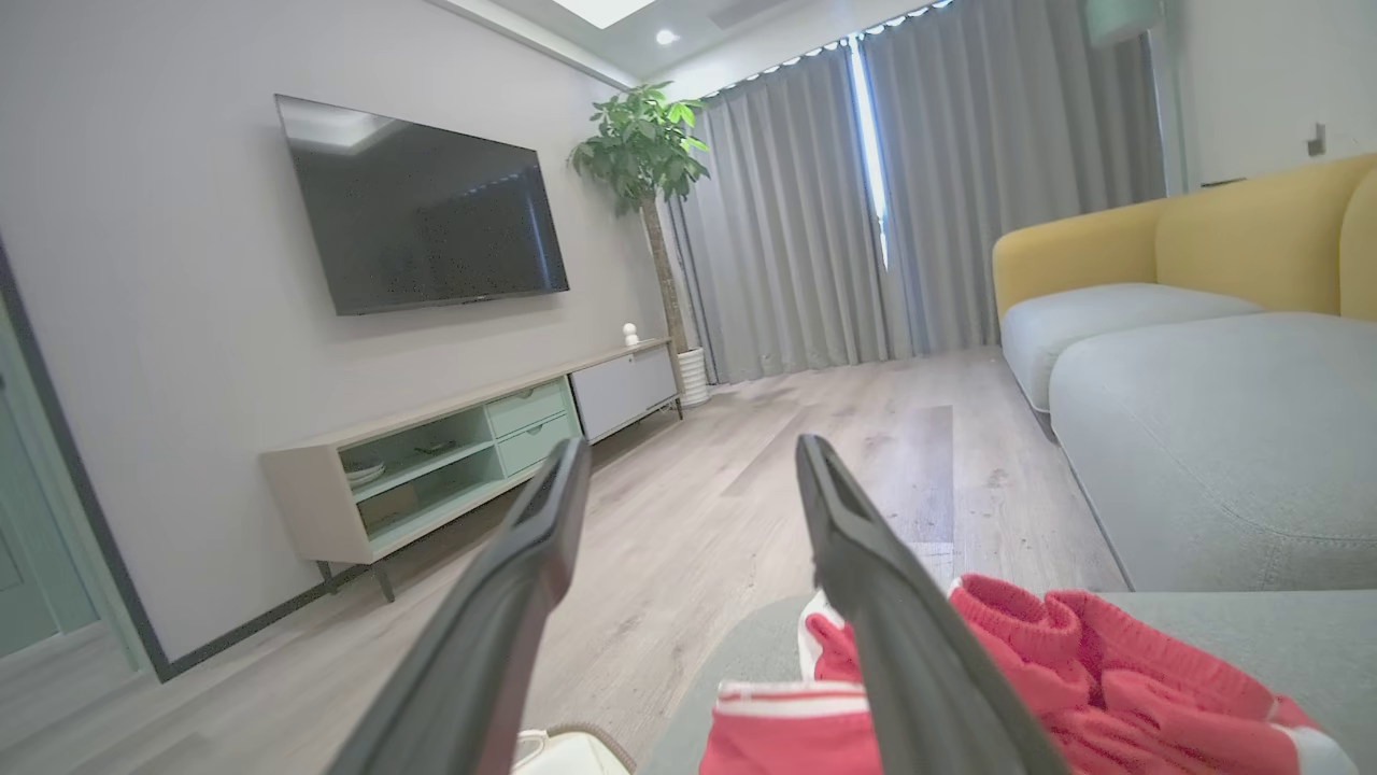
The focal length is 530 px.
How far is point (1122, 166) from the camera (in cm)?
286.2
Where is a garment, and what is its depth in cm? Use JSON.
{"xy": [1076, 690], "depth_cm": 21.4}
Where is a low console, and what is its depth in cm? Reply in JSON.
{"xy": [452, 452], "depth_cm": 188.3}
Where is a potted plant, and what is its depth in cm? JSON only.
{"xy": [640, 141], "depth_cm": 297.0}
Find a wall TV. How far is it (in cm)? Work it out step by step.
Location: (420, 205)
Endpoints: (414, 122), (435, 305)
Apparent size = sqrt((435 - 414)^2 + (305 - 122)^2) = 184 px
Physical size: about 73.8 cm
Distance from the camera = focal length * physical size / apparent size = 530 * 73.8 / 184 = 212.6 cm
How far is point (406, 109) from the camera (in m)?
2.148
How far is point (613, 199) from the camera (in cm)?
339.8
